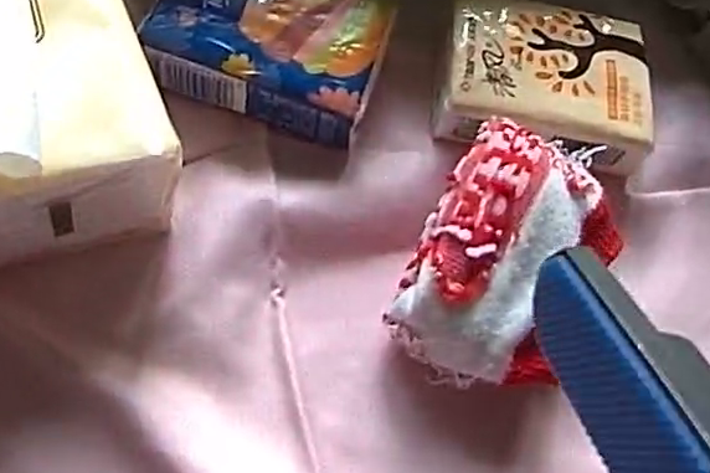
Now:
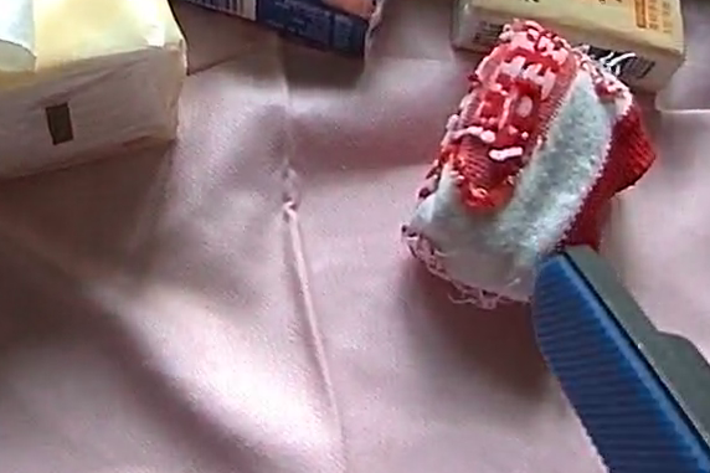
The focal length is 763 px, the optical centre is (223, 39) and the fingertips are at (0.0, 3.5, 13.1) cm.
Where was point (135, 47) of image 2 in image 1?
[135, 156]
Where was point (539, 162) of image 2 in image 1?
[512, 257]
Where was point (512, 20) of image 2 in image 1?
[489, 117]
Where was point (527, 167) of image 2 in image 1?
[501, 262]
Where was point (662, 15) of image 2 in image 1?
[633, 105]
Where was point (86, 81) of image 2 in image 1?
[88, 185]
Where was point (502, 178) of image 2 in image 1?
[477, 273]
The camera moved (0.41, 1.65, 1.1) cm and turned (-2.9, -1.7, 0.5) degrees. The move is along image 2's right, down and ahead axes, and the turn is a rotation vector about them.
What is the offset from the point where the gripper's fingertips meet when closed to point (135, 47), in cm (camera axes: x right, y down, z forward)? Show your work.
Same point in image 1: (135, 156)
Lens distortion: small
With the camera's turn undone = (135, 156) rotated by (2.9, 1.7, -0.5) degrees = (159, 117)
Parallax in y = 117 - 47 = 70 px
Pixels from centre = 117 - 39 = 78 px
Depth = (focal length * move down - pixels from centre * move ahead) / parallax = (763 * 1.65 - 78 * 1.1) / 70 = (1258.95 - 85.8) / 70 = 1173.15 / 70 = 16.8 cm
Right of the camera = (x - centre x) * depth / focal length = (135 - 223) * 16.8 / 763 = -1.9 cm
Down from the camera = (y - centre y) * depth / focal length = (47 - 39) * 16.8 / 763 = 0.2 cm
Offset = (right, down, depth) - fingertips = (-1.9, 0.2, 16.8) - (0.0, 3.5, 13.1) = (-1.9, -3.3, 3.7) cm
Between the fingers? no
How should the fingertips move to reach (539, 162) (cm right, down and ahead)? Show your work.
Same point in image 1: (512, 257)
Lens distortion: too large to triangulate
Depth by eye ≈ 17.0 cm
Right of the camera ≈ 7.6 cm
Down from the camera ≈ 2.9 cm
Offset = (right, down, depth) - fingertips = (7.6, 2.9, 17.0) - (0.0, 3.5, 13.1) = (7.6, -0.6, 3.9) cm
Between the fingers? no
